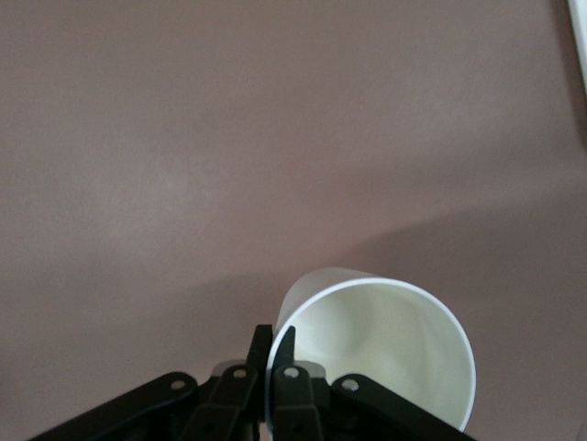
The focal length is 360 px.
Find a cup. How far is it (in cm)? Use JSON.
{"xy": [380, 328], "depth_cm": 19.7}
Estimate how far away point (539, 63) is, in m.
0.288
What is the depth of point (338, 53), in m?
0.289
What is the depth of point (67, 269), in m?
0.314
